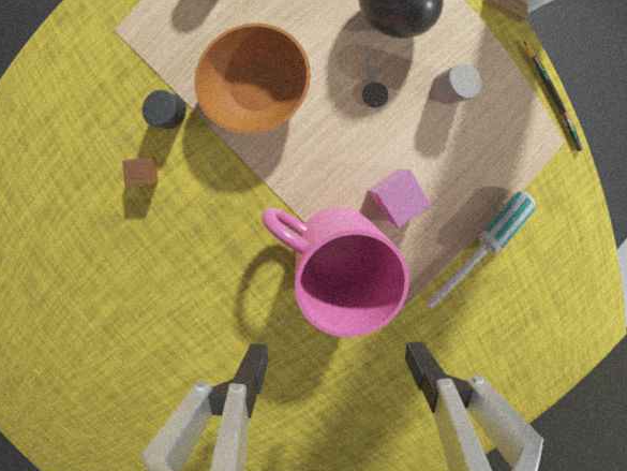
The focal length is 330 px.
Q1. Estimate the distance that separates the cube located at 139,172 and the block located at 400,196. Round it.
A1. 9 inches

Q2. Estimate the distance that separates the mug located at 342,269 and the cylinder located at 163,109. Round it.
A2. 8 inches

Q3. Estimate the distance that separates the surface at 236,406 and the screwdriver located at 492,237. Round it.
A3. 11 inches

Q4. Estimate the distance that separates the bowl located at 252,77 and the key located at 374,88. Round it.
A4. 4 inches

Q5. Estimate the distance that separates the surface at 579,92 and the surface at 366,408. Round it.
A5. 59 inches

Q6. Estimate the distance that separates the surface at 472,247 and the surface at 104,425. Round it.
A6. 21 inches

